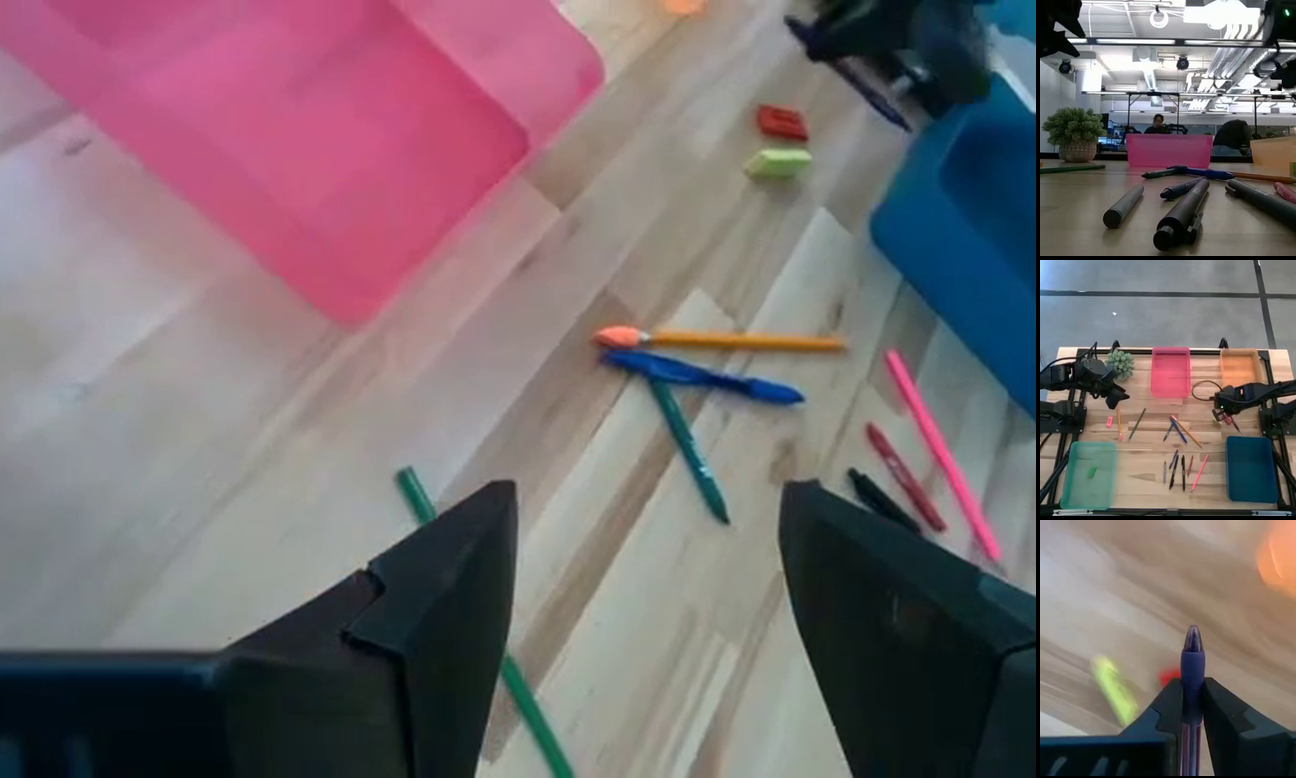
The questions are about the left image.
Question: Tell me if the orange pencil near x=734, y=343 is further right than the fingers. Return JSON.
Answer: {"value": true}

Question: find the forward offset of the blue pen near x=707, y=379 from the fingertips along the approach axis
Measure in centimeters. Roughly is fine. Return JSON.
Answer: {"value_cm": 29}

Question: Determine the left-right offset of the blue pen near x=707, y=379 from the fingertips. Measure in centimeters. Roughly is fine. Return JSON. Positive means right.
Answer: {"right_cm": 5}

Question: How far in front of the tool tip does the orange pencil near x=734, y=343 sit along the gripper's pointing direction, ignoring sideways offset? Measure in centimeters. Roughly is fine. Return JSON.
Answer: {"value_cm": 32}

